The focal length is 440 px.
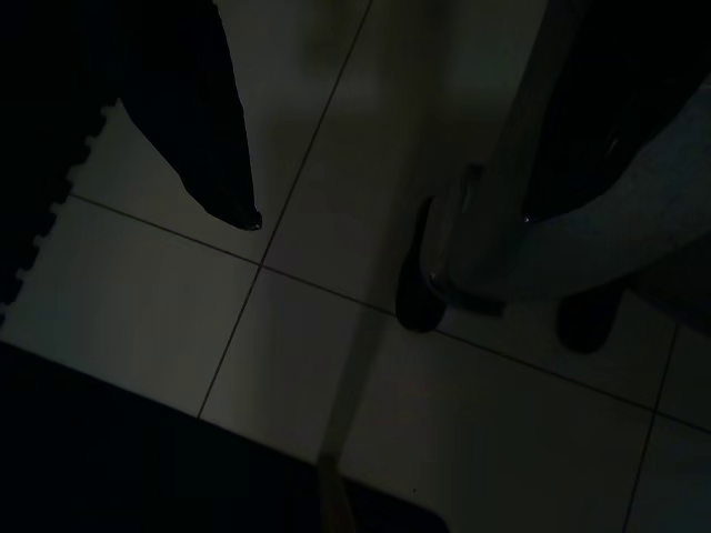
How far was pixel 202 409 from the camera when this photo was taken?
0.634 metres

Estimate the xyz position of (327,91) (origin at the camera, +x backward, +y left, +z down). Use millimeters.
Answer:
(-680, 43, -281)

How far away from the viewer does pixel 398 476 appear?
0.605 metres

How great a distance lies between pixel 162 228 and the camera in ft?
2.206

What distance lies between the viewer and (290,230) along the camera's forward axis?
0.658 metres

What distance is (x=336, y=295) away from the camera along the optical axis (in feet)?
2.103

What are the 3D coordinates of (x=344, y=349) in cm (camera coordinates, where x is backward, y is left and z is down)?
(-63.0, 1.4, 10.7)

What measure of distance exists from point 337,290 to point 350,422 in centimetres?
18.6

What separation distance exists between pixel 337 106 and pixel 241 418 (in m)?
0.484

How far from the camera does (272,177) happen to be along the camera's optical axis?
670 mm

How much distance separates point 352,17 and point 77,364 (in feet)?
2.231

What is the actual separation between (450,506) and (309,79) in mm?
657

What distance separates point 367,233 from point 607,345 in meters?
0.369

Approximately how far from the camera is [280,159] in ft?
2.205

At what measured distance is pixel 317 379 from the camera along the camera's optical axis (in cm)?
62.7

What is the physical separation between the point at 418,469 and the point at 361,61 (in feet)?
1.992

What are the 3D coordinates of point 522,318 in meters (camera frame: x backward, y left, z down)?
(-0.619, -0.235, 0.062)

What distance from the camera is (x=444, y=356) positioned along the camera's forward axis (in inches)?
24.38
